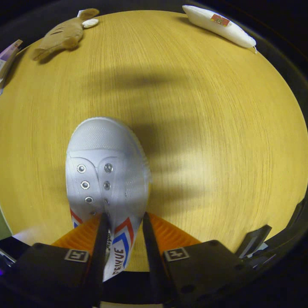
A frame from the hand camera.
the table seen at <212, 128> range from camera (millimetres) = 157
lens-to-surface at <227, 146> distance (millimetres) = 155
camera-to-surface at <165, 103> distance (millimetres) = 160
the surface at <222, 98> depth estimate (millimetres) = 157
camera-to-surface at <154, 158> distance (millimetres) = 160
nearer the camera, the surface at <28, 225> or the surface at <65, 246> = surface at <65, 246>
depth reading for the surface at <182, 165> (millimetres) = 159
